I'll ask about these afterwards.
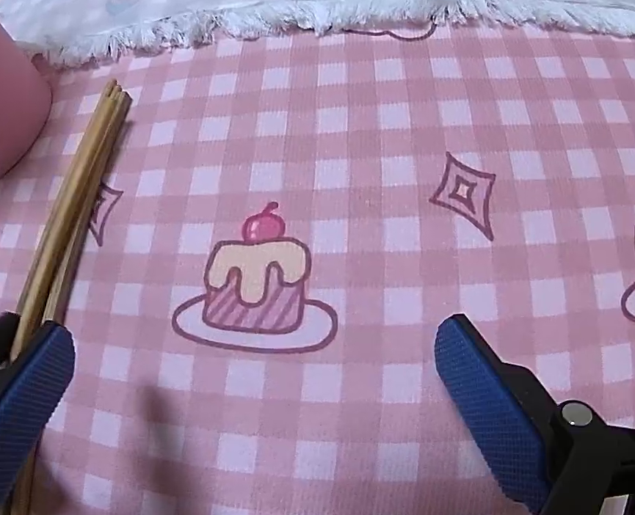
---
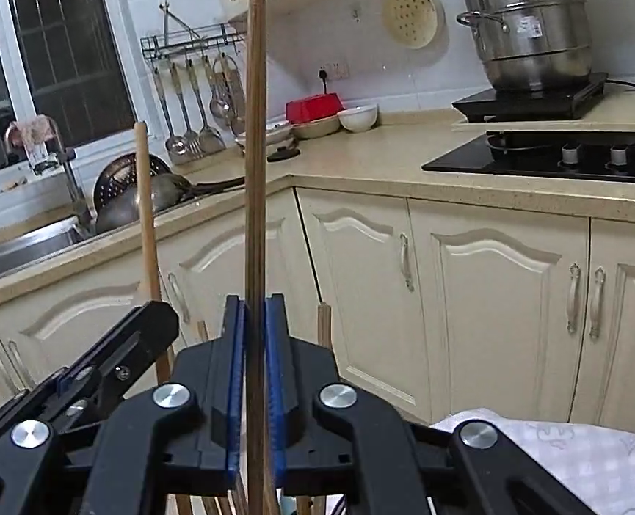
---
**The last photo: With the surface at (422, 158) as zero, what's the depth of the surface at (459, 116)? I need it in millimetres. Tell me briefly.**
314 mm farther.

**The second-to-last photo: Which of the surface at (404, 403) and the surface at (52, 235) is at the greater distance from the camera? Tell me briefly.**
The surface at (52, 235), I'd say.

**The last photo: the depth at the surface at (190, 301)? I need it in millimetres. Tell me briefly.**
Maybe 1128 mm.

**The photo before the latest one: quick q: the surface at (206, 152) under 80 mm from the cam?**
No.

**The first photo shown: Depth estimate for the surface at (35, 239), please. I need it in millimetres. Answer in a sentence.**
It's 171 mm away.

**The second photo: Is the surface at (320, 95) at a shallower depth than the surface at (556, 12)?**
No.

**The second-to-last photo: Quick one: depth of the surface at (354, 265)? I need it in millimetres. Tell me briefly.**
Close to 150 mm.

